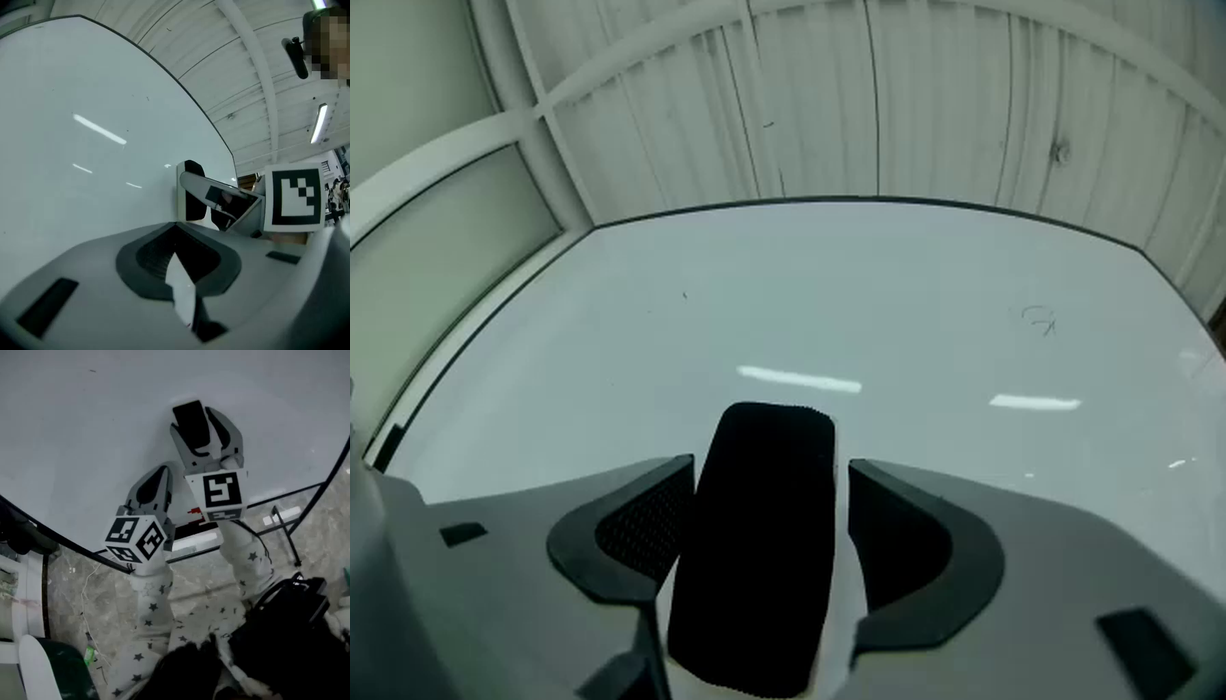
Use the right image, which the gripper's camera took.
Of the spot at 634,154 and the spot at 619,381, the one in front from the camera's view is the spot at 619,381.
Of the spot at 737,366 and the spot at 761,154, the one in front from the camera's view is the spot at 737,366.
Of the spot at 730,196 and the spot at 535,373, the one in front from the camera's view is the spot at 535,373.
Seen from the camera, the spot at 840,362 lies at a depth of 16.3 cm.
